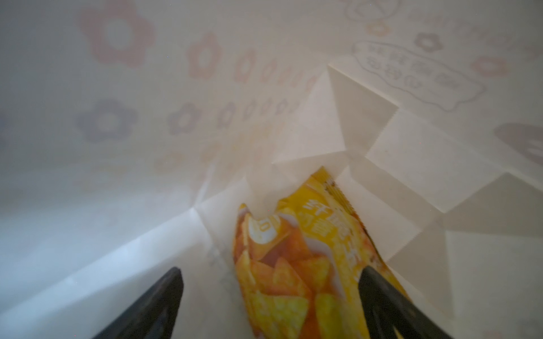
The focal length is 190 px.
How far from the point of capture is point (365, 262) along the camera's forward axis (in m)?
0.138

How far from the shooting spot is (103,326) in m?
0.098

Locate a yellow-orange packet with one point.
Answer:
[293,258]

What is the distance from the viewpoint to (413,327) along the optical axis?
0.199 feet

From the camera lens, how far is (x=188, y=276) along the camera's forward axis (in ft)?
0.406

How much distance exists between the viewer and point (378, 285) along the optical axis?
79mm

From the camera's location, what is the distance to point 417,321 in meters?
0.062

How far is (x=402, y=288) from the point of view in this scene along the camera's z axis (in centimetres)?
16.1

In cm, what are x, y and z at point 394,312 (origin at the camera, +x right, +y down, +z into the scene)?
(4.5, 5.0, 6.9)

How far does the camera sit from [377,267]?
0.146 metres

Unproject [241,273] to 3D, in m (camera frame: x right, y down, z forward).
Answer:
(-0.018, 0.065, 0.122)
